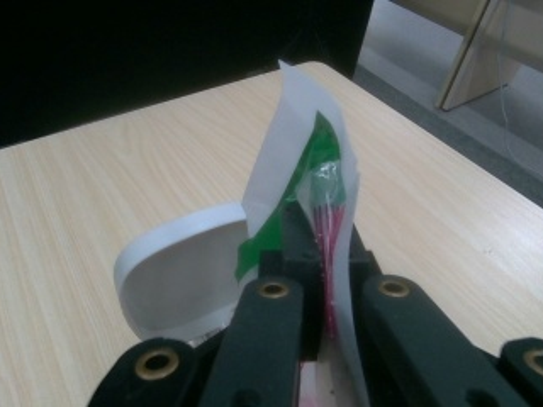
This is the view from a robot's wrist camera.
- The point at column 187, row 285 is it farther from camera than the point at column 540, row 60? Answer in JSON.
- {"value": false}
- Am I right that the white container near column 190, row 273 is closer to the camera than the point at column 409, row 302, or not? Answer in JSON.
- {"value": false}
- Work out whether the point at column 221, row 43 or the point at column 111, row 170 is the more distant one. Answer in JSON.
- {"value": "point at column 221, row 43"}
